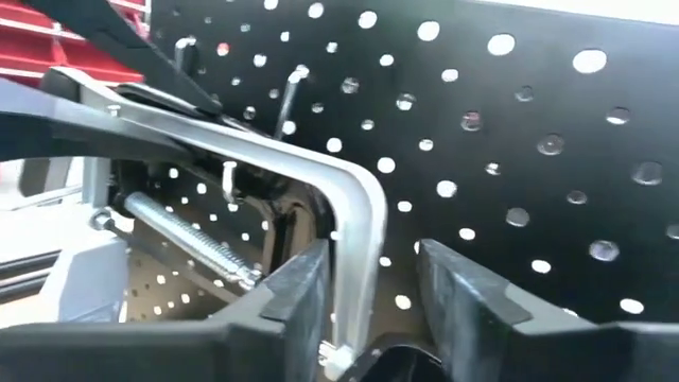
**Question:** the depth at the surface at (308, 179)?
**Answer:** 4.9 in

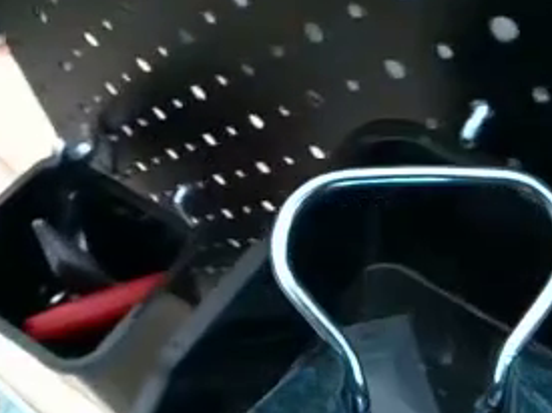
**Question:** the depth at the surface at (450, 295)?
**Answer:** 7.6 in

